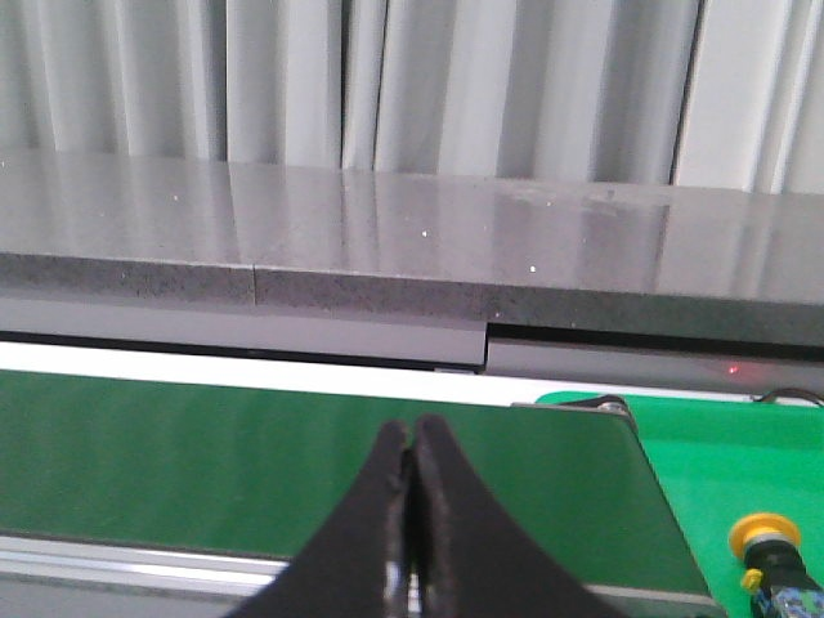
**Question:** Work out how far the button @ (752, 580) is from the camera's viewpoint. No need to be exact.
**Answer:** 34 centimetres

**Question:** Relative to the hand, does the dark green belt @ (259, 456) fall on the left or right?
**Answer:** Left

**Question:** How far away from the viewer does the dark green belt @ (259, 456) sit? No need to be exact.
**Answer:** 35 centimetres

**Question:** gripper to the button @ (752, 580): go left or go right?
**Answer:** Right

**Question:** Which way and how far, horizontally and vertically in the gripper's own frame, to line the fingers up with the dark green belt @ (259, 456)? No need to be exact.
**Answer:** Left 9 centimetres and down 14 centimetres

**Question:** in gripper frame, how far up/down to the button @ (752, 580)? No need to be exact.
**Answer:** Down 19 centimetres

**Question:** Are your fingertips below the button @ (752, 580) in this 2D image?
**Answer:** No

